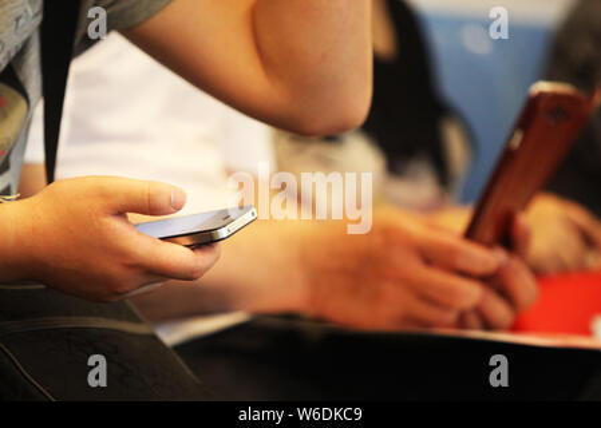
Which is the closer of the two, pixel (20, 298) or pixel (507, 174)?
Pixel (20, 298).
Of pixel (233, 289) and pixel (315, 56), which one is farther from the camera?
Pixel (233, 289).
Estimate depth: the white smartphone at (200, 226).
68.2 centimeters.
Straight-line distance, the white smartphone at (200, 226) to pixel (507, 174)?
34.3 centimeters.
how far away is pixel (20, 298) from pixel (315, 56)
25.6 centimeters.
